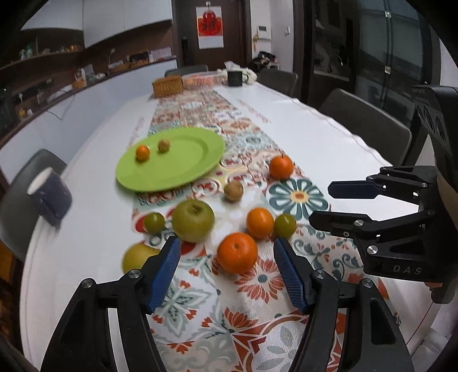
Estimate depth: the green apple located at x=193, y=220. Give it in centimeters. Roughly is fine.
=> 18
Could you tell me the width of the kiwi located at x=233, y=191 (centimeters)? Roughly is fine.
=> 3
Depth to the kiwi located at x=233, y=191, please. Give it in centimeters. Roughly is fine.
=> 23
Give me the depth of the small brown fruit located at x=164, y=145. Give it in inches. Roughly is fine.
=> 13
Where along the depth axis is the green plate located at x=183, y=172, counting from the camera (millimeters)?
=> 292
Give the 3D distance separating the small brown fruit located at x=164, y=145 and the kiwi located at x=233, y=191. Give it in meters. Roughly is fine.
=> 0.20
